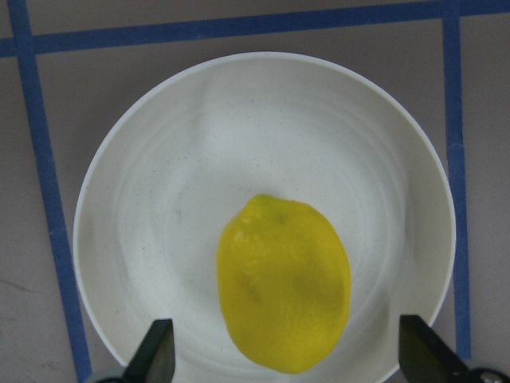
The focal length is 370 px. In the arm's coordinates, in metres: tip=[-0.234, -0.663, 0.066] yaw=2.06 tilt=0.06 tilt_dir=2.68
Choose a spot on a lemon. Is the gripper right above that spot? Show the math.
Lemon: at (284, 273)
Going straight down, the gripper lands at: (284, 326)
Error right in the image ≈ 0.000 m
Error up in the image ≈ 0.024 m
Image right, in the arm's axes = (cos(yaw), sin(yaw)) = (cos(2.06), sin(2.06)) = (-0.470, 0.883)
Image up, in the arm's axes = (-sin(yaw), cos(yaw)) = (-0.883, -0.470)
Move = error right × image right + error up × image up = 0.000 × (-0.470, 0.883) + 0.024 × (-0.883, -0.470) = (-0.021, -0.011) m
New position = tip + move = (-0.234, -0.663) + (-0.021, -0.011) = (-0.255, -0.674) m
Length of the move = √((-0.021)² + (-0.011)²) = 0.024 m
Lined up (within 0.02 m)? 0.024 ≥ 0.02, so no
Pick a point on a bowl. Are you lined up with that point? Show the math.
Bowl: at (284, 125)
Going straight down, the gripper lands at: (284, 326)
Error right in the image ≈ 0.008 m
Error up in the image ≈ 0.091 m
Image right, in the arm's axes = (cos(yaw), sin(yaw)) = (cos(2.06), sin(2.06)) = (-0.470, 0.883)
Image up, in the arm's axes = (-sin(yaw), cos(yaw)) = (-0.883, -0.470)
Move = error right × image right + error up × image up = 0.008 × (-0.470, 0.883) + 0.091 × (-0.883, -0.470) = (-0.084, -0.036) m
New position = tip + move = (-0.234, -0.663) + (-0.084, -0.036) = (-0.318, -0.699) m
Length of the move = √((-0.084)² + (-0.036)²) = 0.091 m
Lined up (within 0.02 m)? 0.091 ≥ 0.02, so no
